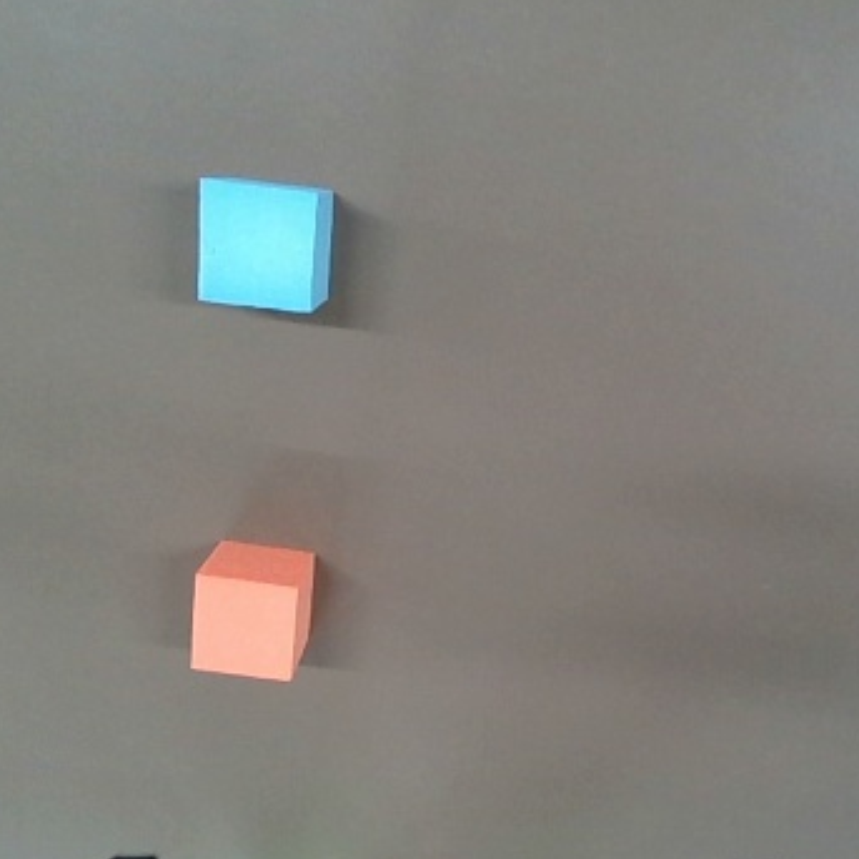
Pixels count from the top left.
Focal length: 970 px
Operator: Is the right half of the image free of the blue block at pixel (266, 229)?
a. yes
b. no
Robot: a
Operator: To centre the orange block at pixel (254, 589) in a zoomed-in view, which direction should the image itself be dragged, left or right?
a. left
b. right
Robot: b
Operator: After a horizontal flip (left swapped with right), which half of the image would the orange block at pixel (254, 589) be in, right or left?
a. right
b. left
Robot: a
